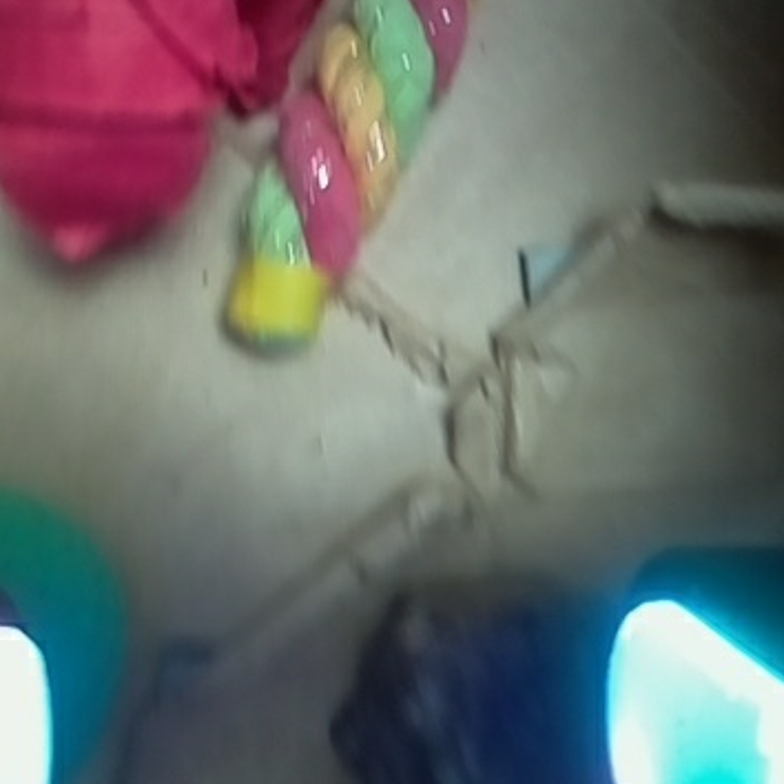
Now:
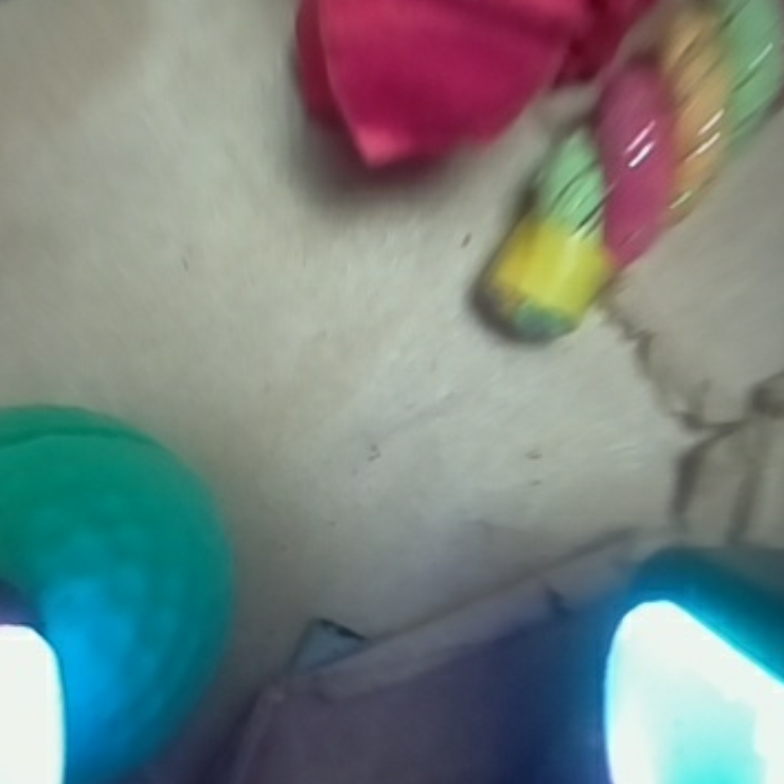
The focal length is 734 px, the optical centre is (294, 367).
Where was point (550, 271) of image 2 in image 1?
[275, 297]
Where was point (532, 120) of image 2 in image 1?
[234, 151]
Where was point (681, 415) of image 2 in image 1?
[432, 377]
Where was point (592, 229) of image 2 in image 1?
[300, 254]
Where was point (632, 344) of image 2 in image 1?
[374, 328]
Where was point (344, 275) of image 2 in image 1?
[102, 342]
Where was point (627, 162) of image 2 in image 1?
[316, 188]
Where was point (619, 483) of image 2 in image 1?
[393, 452]
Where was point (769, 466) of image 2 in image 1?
[514, 400]
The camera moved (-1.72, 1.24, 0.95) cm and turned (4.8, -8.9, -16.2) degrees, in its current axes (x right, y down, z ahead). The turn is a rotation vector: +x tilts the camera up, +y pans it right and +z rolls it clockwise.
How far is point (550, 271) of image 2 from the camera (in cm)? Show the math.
Match in image 1: (275, 297)
Lens distortion: small
Corrected for the turn = (275, 297) rotated by (-4.8, 8.9, 16.2) degrees = (400, 371)
Shift in x = 400 − 550 = -150 px
Pixels from centre = 400 − 294 = 106 px
Depth = (focal length × move right − pixels from centre × move ahead) / shift = (734 × (-1.72) − 106 × 0.95) / (-150) = (-1262.48 − 100.7) / (-150) = -1363.18 / (-150) = 9.1 cm
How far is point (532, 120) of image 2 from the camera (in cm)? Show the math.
Match in image 1: (234, 151)
Lens distortion: small
Corrected for the turn = (234, 151) rotated by (-4.8, 8.9, 16.2) degrees = (400, 223)
Shift in x = 400 − 532 = -132 px
Pixels from centre = 400 − 294 = 106 px
Depth = (focal length × move right − pixels from centre × move ahead) / shift = (734 × (-1.72) − 106 × 0.95) / (-132) = (-1262.48 − 100.7) / (-132) = -1363.18 / (-132) = 10.3 cm
